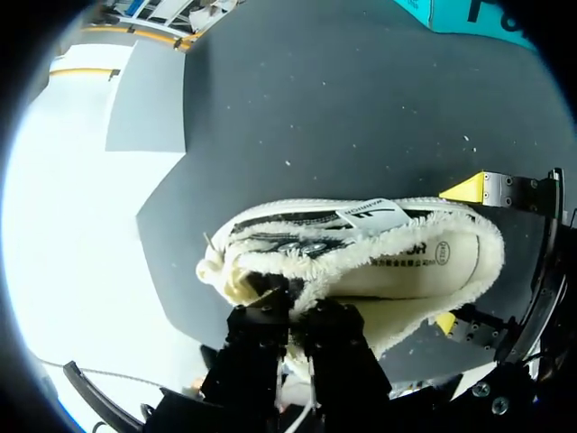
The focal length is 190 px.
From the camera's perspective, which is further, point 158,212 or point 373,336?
point 158,212

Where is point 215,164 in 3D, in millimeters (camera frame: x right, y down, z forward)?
(-103, -74, 227)

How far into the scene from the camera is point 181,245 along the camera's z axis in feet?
0.984

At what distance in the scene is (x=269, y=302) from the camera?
89mm

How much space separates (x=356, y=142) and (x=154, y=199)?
41.2cm

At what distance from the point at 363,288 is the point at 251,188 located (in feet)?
0.490

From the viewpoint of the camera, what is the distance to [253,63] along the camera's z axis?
0.584 feet

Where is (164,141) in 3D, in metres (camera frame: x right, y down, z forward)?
(-0.197, -0.122, 0.222)

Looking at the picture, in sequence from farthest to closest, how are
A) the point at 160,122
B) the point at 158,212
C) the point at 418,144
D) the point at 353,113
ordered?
the point at 158,212
the point at 160,122
the point at 353,113
the point at 418,144

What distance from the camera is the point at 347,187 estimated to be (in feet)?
0.510

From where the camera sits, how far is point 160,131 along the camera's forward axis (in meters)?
0.214

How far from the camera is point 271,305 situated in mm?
87

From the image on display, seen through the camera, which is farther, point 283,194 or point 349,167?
point 283,194

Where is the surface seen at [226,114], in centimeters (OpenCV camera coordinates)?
(-8.7, -13.9, 20.8)

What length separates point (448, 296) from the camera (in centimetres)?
9.8

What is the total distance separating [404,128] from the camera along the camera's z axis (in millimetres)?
124

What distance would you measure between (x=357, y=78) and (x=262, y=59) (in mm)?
126

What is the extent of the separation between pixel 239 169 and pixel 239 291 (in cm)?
14.2

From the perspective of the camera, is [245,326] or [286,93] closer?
[245,326]

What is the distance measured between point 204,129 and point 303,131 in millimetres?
161

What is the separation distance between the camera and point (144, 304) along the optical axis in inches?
36.50

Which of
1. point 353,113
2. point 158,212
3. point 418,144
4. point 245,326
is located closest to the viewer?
point 245,326

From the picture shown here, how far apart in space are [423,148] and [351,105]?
0.072m
